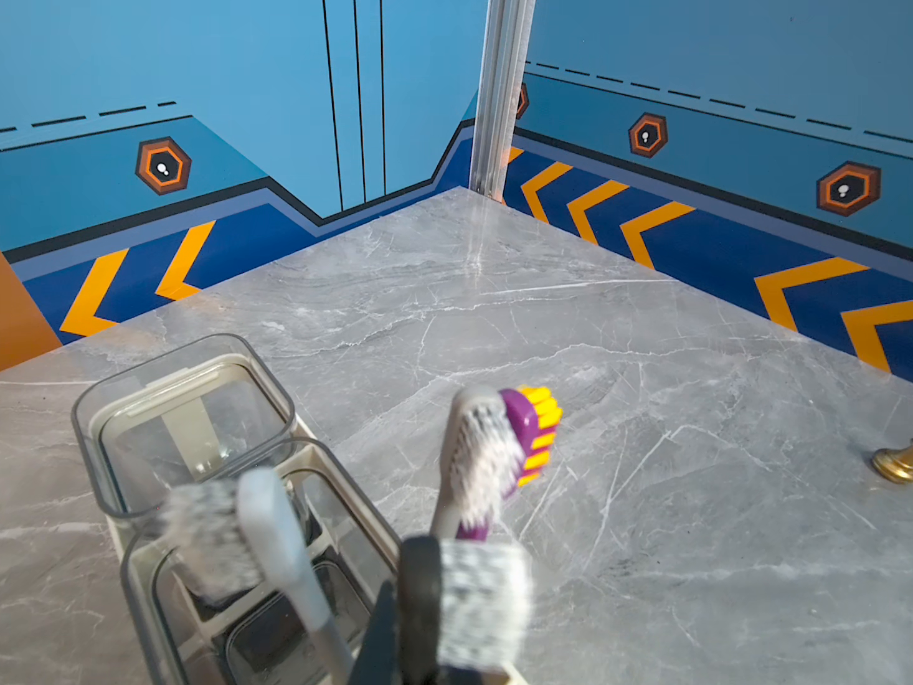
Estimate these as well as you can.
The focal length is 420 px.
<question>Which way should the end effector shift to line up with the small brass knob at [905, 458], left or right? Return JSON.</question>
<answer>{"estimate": "right"}</answer>
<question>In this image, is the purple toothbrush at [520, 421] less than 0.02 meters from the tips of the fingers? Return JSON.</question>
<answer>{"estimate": false}</answer>
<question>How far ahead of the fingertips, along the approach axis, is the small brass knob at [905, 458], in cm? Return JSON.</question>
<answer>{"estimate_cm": 17.0}</answer>
